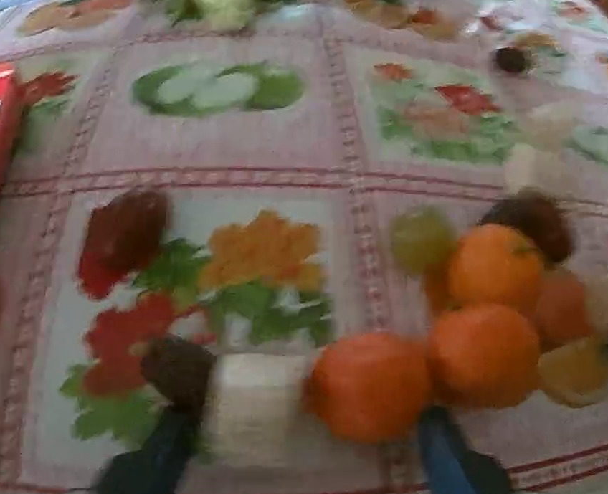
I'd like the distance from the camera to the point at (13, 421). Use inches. about 4.3in
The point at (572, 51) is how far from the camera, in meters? about 0.324m
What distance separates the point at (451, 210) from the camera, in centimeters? about 18.0cm
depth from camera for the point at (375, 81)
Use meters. about 0.228m
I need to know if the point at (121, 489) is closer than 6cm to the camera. no
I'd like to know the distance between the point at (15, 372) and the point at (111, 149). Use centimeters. about 10.3cm
